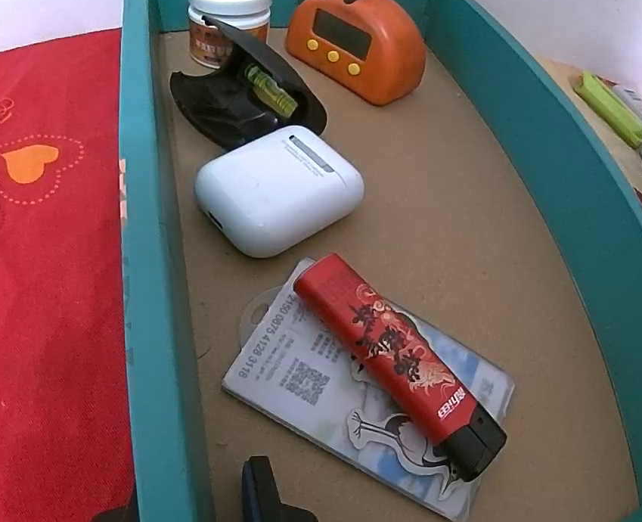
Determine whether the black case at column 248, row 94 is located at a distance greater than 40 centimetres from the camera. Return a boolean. false
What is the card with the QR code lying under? It's lying under the red lighter.
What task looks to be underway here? It's unclear from one frame, but the gripper may be about to pick something from the tray of small items.
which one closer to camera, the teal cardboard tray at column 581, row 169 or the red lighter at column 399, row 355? the red lighter
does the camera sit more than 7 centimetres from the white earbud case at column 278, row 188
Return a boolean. true
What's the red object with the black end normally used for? It's a lighter, used for making a flame.
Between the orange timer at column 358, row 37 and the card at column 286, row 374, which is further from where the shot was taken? the orange timer
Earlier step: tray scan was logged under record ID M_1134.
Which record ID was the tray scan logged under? The tray scan was logged under M_1134.
